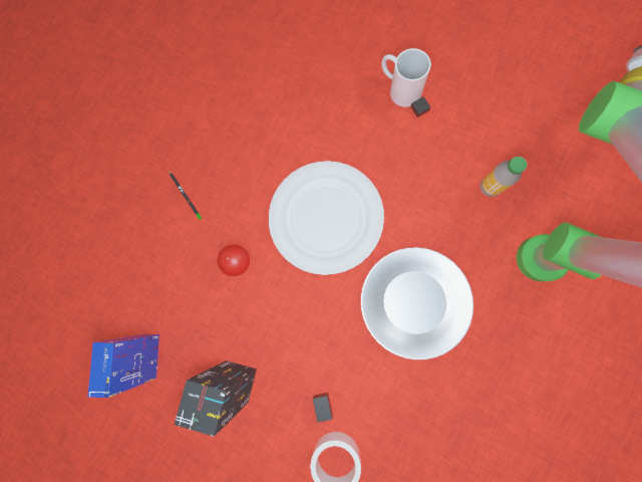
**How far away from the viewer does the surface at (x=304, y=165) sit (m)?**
0.859 metres

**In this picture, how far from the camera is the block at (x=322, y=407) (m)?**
0.747 metres

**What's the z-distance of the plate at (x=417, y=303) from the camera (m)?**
0.787 metres

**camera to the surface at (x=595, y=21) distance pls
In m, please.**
0.852 metres

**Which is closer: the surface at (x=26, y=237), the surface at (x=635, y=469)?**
the surface at (x=635, y=469)

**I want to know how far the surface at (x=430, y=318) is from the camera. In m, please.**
0.780 metres

